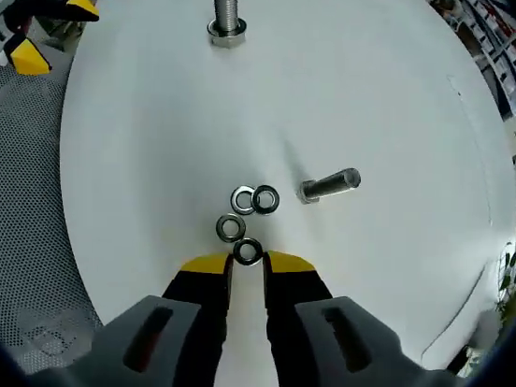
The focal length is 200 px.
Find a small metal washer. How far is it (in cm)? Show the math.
Location: (224, 218)
Endpoints: (216, 228), (245, 228)
Size in the image = 245 - 216 = 29 px
Real size ≈ 1.9 cm
Distance from the camera = focal length · real size / size in the image = 200 · 1.9 / 29 = 13.1 cm
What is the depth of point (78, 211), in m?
0.128
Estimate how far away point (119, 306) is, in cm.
11.0
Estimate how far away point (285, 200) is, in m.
0.131
